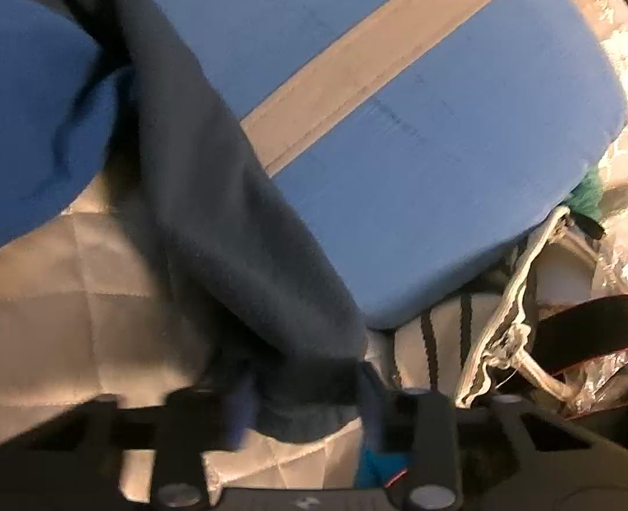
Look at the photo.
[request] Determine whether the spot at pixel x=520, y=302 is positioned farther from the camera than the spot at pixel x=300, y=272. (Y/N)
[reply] Y
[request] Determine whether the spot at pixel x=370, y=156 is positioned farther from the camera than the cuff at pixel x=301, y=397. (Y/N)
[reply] Y
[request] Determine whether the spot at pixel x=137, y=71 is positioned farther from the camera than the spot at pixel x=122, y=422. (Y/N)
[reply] Y
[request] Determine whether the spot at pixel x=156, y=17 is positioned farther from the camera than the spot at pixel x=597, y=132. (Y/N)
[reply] N
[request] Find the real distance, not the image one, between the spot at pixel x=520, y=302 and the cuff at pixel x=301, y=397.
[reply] 9 inches
